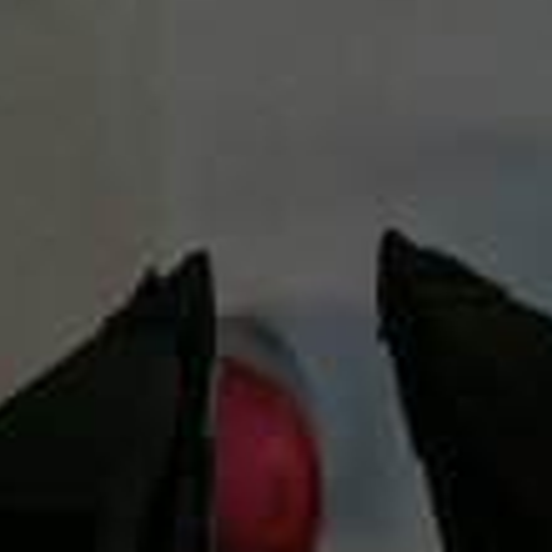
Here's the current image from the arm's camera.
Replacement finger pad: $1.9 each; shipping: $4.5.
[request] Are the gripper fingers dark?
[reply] Yes, they are dark.
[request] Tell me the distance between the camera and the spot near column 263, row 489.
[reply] 17.6cm
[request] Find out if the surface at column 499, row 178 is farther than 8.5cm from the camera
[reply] yes
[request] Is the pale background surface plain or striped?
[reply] Plain
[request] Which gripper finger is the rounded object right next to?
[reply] It is right next to the left gripper finger.
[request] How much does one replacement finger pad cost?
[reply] $1.9
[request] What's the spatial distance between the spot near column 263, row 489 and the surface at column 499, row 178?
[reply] 8.3cm
